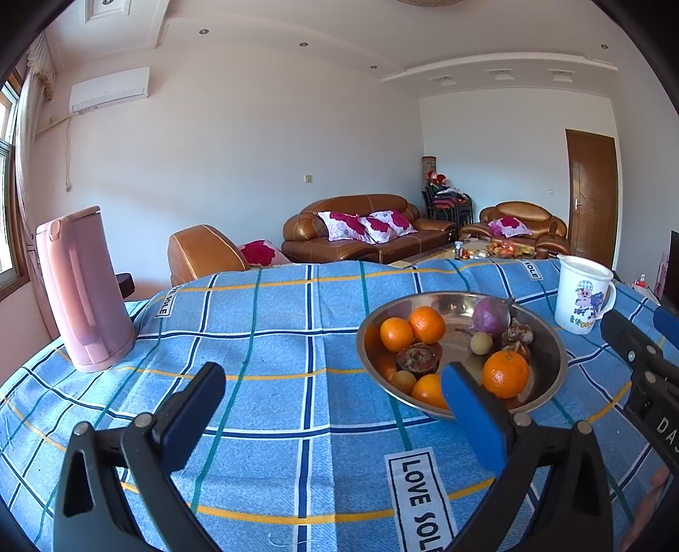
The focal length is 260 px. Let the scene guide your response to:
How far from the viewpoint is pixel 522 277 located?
35.1 centimetres

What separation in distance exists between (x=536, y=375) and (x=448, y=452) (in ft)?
0.46

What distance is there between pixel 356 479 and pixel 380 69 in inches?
169.33

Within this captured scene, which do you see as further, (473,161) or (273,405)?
(473,161)

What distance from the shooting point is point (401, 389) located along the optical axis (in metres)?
0.21

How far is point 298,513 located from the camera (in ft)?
0.40

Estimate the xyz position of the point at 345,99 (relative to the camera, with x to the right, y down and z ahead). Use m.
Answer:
(0.185, -2.539, 2.789)

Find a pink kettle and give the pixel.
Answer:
(83,292)

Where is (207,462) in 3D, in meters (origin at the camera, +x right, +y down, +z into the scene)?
(-0.099, 0.137, 0.156)

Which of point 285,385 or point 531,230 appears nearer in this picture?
point 285,385

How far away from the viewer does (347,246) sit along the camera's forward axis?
7.212ft

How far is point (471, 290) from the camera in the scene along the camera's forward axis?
34.6 centimetres

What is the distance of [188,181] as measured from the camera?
6.474 ft

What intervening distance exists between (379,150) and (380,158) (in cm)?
12.1

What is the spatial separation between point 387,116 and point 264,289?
4.09 metres

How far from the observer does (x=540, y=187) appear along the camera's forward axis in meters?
2.70

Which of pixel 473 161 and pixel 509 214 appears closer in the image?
pixel 509 214

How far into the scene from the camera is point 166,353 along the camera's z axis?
0.988 feet
